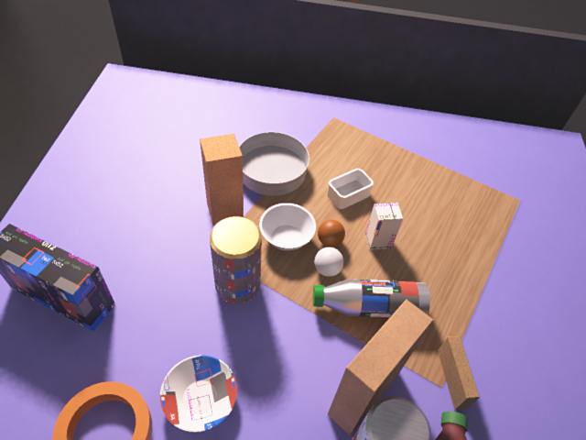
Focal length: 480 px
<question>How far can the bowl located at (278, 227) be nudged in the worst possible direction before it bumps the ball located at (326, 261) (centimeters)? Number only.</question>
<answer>2.2</answer>
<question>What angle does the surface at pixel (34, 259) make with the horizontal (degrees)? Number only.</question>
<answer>0</answer>
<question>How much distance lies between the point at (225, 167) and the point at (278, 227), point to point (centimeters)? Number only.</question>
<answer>14.7</answer>
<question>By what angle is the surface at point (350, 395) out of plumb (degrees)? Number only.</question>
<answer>0</answer>
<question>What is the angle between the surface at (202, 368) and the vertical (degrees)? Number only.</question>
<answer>50</answer>
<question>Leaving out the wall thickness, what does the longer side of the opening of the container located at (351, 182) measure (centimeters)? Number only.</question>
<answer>6.4</answer>
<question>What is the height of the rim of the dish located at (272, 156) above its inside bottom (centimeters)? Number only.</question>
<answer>3.0</answer>
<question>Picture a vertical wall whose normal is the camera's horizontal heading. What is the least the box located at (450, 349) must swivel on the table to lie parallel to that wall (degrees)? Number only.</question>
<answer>85</answer>
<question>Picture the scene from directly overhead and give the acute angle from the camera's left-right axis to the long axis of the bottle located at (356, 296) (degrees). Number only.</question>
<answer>1</answer>
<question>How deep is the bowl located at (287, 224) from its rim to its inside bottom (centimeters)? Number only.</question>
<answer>3.1</answer>
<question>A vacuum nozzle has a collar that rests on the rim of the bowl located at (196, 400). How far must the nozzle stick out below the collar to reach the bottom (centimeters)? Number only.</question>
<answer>2.0</answer>
